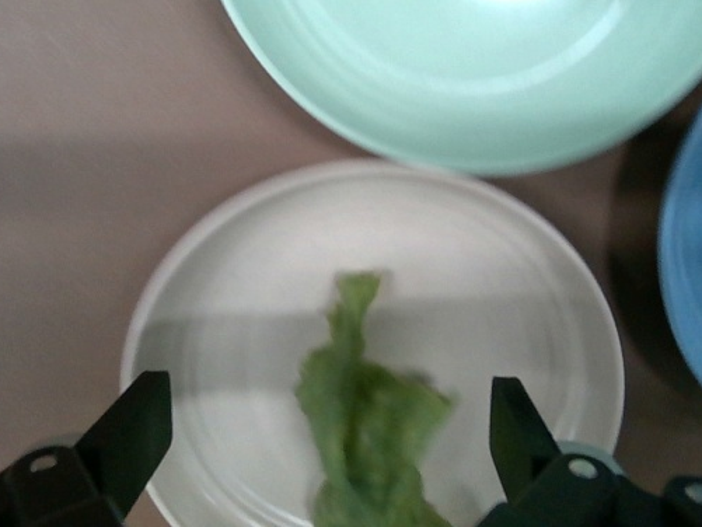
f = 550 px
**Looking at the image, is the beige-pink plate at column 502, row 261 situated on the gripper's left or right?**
right

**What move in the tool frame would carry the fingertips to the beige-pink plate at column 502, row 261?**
right: 64 mm, up: 32 mm, forward: 54 mm

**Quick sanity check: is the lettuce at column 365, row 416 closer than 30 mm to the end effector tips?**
no

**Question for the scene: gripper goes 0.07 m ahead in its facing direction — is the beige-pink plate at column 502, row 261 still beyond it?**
no

